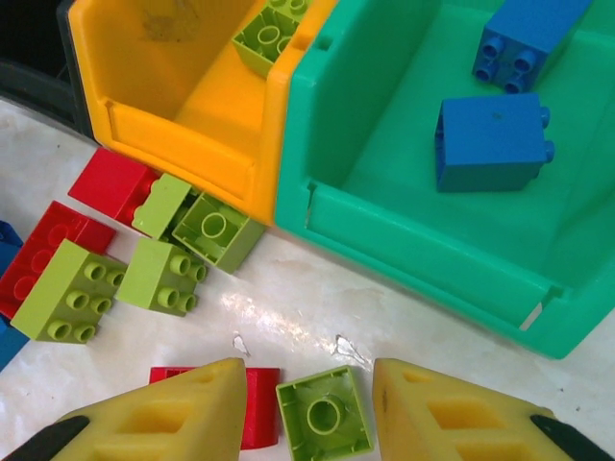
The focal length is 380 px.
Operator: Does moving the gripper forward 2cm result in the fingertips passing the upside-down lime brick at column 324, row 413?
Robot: no
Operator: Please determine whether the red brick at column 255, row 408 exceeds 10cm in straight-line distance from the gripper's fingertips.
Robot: no
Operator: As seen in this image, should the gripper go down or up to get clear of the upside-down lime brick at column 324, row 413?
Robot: up
